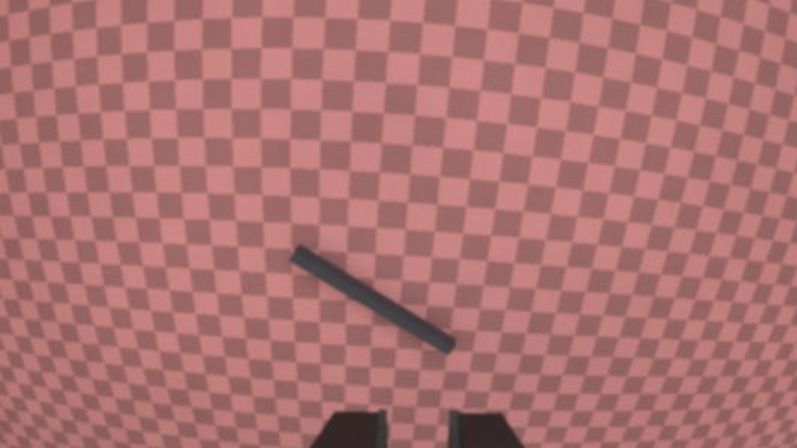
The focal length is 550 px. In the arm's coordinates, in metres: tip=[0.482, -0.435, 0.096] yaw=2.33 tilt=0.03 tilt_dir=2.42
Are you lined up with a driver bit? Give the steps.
Driver bit: at (372, 299)
Spot straight below the gripper: (411, 217)
Offset right in the image ≈ -0.014 m
Offset up in the image ≈ -0.028 m
Image right, in the arm's axes = (cos(yaw), sin(yaw)) = (cos(2.33), sin(2.33)) = (-0.688, 0.725)
Image up, in the arm's axes = (-sin(yaw), cos(yaw)) = (-0.725, -0.688)
Move = offset right × image right + offset up × image up = -0.014 × (-0.688, 0.725) + (-0.028) × (-0.725, -0.688) = (0.030, 0.009) m
Target = tip + move = (0.482, -0.435) + (0.030, 0.009) = (0.512, -0.426) m
Distance to move = √(0.030² + 0.009²) = 0.031 m
Lined up (within 0.02 m)? 0.031 ≥ 0.02, so no
